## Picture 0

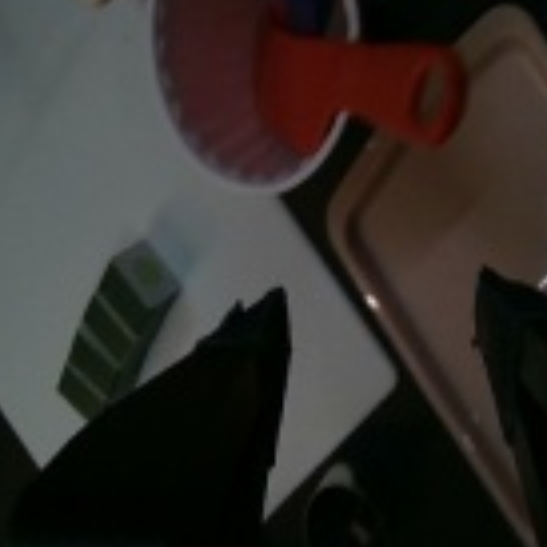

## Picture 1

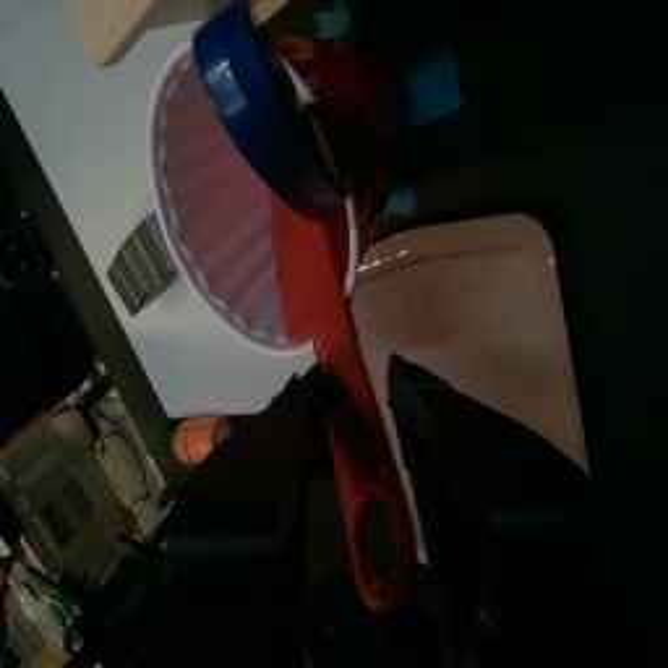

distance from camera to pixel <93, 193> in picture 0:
454 millimetres
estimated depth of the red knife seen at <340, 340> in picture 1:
136 millimetres
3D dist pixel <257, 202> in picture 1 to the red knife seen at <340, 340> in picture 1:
82 millimetres
